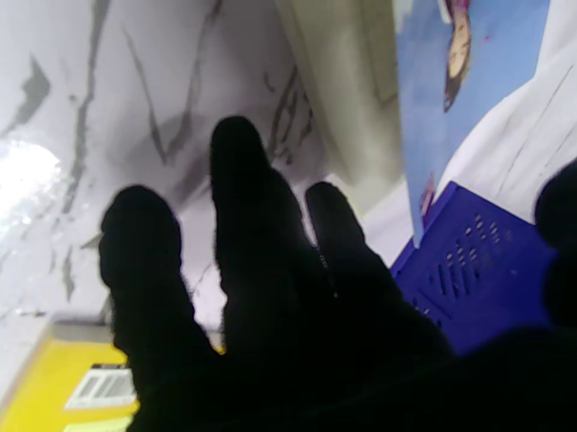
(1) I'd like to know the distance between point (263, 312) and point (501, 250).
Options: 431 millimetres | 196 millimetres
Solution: 196 millimetres
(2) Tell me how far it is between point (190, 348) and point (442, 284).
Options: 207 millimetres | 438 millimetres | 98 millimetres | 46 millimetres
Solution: 207 millimetres
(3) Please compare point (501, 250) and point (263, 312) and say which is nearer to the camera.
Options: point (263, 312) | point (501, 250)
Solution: point (263, 312)
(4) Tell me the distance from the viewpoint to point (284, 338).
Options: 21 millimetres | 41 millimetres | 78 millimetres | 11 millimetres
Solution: 78 millimetres
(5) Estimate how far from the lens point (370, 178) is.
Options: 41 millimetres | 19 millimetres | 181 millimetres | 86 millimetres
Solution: 181 millimetres
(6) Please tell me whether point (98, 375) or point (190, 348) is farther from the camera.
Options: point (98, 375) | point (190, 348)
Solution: point (98, 375)
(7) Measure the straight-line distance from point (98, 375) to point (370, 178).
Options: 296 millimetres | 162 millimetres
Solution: 162 millimetres
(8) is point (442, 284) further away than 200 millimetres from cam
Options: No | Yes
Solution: Yes
